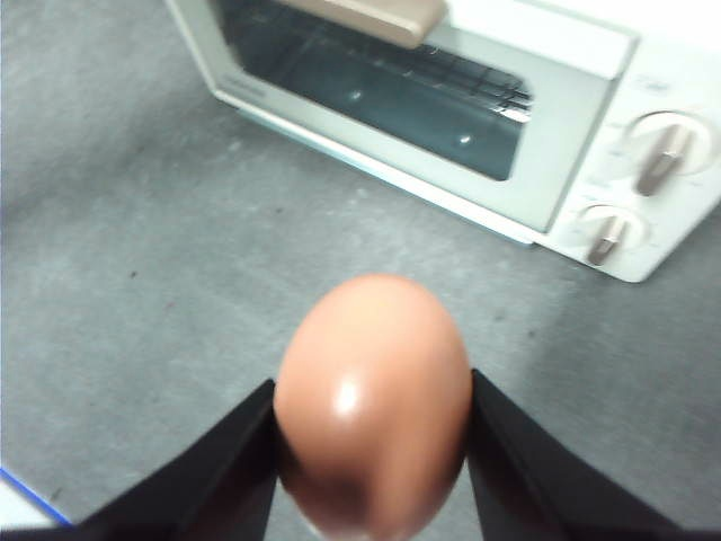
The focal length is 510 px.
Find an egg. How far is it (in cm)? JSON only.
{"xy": [372, 400], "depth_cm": 8.8}
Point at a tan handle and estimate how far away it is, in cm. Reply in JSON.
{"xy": [401, 23], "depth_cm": 22.1}
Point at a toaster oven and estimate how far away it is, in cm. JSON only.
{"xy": [557, 123], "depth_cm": 25.8}
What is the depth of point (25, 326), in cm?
38.8
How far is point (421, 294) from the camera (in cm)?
10.7
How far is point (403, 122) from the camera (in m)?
0.420
